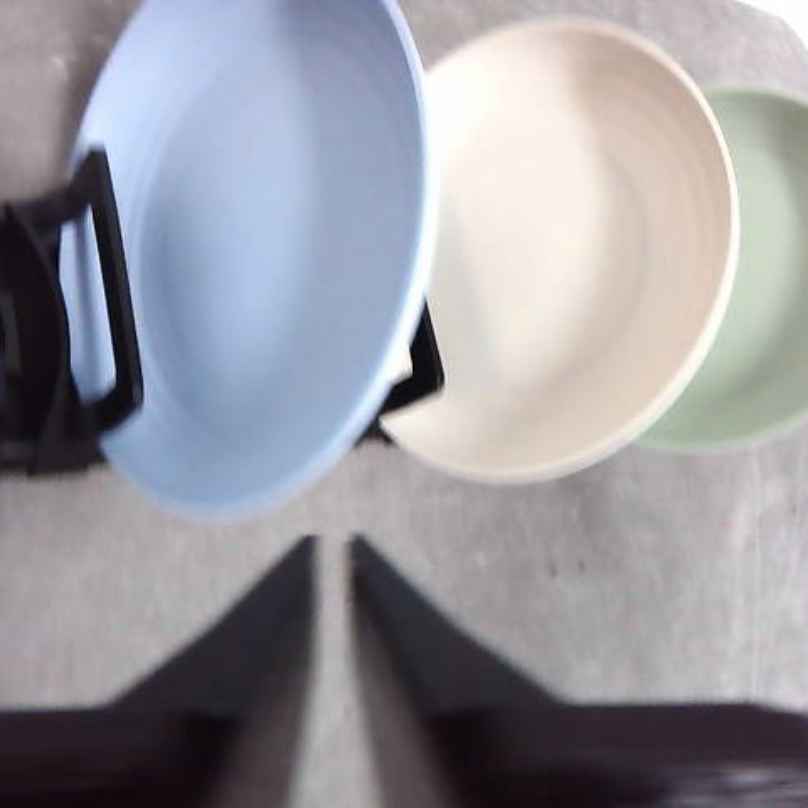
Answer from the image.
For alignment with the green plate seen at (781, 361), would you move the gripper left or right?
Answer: Right.
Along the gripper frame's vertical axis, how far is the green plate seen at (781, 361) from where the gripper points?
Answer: Down by 4.7 centimetres.
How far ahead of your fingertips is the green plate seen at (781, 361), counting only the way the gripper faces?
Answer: Around 27.6 centimetres.
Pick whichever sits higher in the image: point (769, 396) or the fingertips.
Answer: Point (769, 396).
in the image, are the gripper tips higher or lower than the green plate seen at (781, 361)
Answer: Lower.
